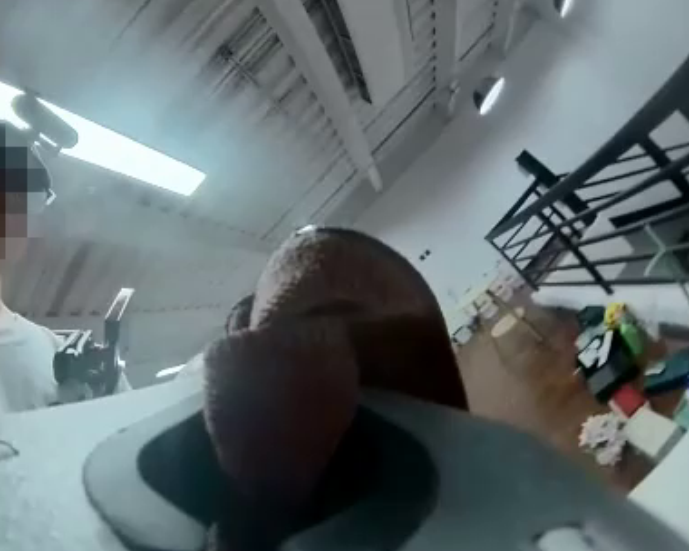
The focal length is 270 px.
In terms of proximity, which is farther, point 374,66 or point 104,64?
point 374,66

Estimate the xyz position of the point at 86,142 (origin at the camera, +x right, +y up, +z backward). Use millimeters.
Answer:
(-1030, 527, -709)

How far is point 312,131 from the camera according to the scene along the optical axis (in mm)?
2702

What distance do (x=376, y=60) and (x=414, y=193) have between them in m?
2.69

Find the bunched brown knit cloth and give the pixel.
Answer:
(312, 347)

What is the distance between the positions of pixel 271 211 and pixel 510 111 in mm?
4283

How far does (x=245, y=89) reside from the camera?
170.0 centimetres

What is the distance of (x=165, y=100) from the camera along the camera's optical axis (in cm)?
129.8

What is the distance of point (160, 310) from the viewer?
325.2 cm

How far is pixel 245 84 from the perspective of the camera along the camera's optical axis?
65.12 inches

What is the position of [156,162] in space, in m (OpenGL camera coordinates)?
(-0.909, 0.552, -1.062)

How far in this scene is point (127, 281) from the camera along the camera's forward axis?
2358mm

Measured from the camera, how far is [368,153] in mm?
3399

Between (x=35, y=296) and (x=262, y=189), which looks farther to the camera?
(x=262, y=189)

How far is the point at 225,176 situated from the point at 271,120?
689 millimetres

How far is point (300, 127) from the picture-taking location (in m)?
2.52

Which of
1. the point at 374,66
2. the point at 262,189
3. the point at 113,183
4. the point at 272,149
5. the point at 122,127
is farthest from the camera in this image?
the point at 262,189

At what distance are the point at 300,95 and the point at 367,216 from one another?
2778mm
